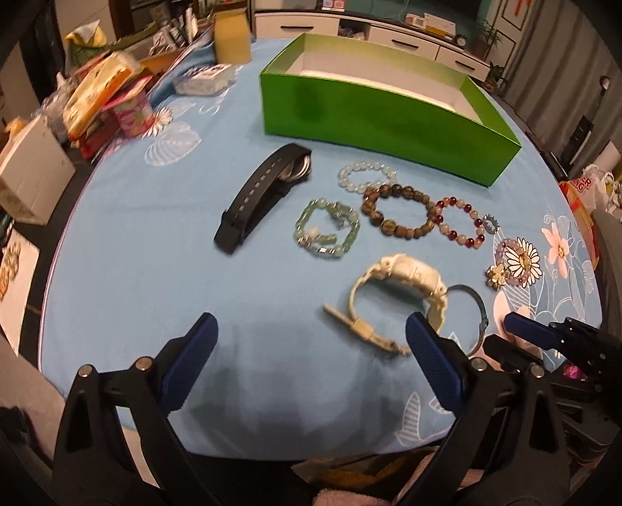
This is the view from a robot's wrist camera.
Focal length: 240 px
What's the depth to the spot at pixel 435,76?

Somewhere near 276 millimetres.

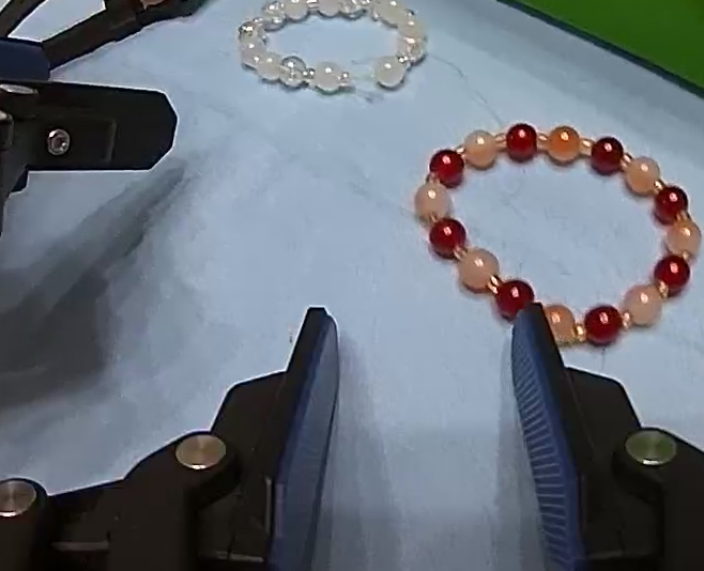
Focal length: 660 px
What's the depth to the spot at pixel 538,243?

Somewhere near 139 millimetres.

